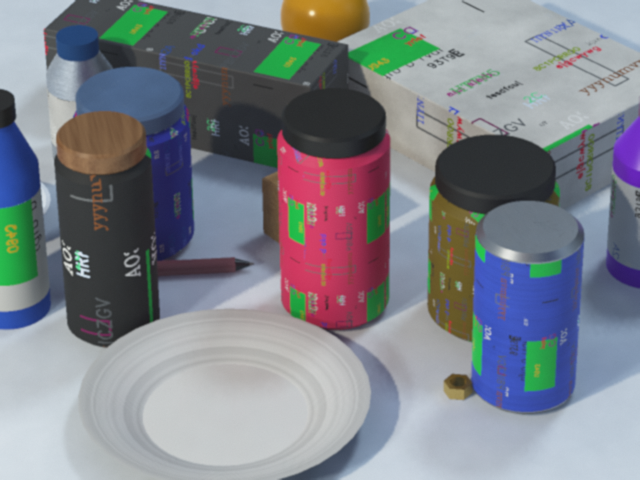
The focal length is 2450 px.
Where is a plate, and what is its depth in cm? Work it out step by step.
Location: (224, 396)
Endpoints: (78, 394), (370, 394)
Apparent span = 370 - 78 = 292 px
True span ≈ 18.2 cm
Depth = focal length · true span / apparent span = 2450 · 18.2 / 292 = 152.7 cm
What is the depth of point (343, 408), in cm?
151.9
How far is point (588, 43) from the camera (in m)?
1.808
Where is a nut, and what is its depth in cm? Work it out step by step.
Location: (457, 386)
Endpoints: (443, 387), (472, 387)
Apparent span = 472 - 443 = 29 px
True span ≈ 1.8 cm
Depth = focal length · true span / apparent span = 2450 · 1.8 / 29 = 152.1 cm
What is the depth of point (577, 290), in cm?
149.9
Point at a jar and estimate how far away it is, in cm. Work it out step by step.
Location: (334, 208)
Endpoints: (334, 88), (334, 329)
Apparent span = 329 - 88 = 241 px
True span ≈ 15.8 cm
Depth = focal length · true span / apparent span = 2450 · 15.8 / 241 = 160.6 cm
